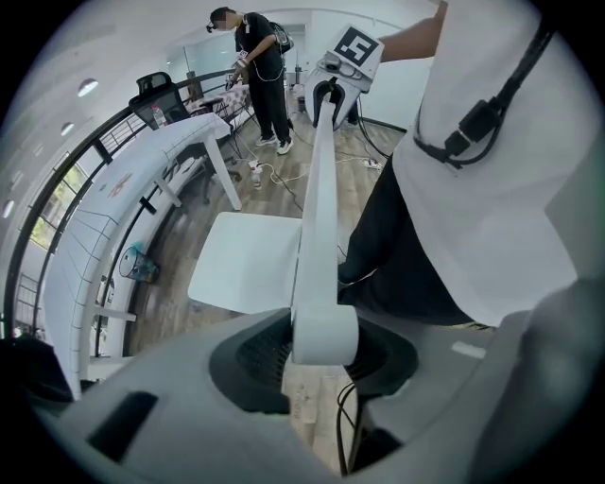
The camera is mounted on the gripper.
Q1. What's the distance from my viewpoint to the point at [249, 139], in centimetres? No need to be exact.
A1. 179 centimetres.

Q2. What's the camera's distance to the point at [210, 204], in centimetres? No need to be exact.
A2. 118 centimetres.

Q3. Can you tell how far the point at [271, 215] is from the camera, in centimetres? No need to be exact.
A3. 115 centimetres.

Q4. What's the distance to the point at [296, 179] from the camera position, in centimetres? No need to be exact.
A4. 138 centimetres.

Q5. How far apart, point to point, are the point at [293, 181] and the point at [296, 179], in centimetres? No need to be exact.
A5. 5 centimetres.

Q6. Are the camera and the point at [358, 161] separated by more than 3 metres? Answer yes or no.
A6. No.

